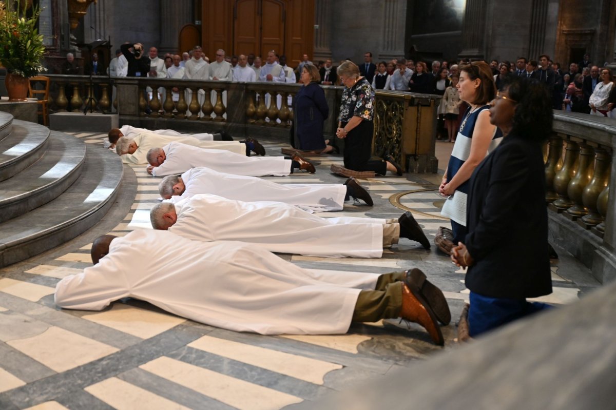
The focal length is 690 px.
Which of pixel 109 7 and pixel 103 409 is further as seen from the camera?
pixel 109 7

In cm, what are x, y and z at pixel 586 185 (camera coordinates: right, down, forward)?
(234, -16, 580)

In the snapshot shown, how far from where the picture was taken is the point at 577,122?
18.7ft

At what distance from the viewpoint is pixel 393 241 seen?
19.9 feet

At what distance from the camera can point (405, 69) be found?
58.0 feet

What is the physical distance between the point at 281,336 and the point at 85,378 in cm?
114

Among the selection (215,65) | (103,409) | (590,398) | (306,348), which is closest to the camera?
(590,398)

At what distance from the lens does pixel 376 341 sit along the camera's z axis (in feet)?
13.2

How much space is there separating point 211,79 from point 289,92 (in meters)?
3.16

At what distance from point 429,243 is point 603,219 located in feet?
4.87

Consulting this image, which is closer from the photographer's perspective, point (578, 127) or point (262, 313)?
point (262, 313)

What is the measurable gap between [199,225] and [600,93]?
11.0 meters

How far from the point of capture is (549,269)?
3516mm

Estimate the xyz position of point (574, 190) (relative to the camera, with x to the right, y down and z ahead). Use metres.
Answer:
(2.31, -0.12, 5.98)

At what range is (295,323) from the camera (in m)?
4.12

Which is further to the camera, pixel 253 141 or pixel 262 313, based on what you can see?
pixel 253 141

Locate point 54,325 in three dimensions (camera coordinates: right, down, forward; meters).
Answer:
(-1.55, 0.73, 4.20)

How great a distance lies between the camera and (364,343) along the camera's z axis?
13.1 ft

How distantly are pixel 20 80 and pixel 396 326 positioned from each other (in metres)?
10.9

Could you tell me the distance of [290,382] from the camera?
3430 mm

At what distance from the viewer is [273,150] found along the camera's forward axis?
13.0m

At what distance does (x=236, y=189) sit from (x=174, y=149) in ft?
8.32

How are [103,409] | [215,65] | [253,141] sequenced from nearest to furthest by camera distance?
[103,409]
[253,141]
[215,65]
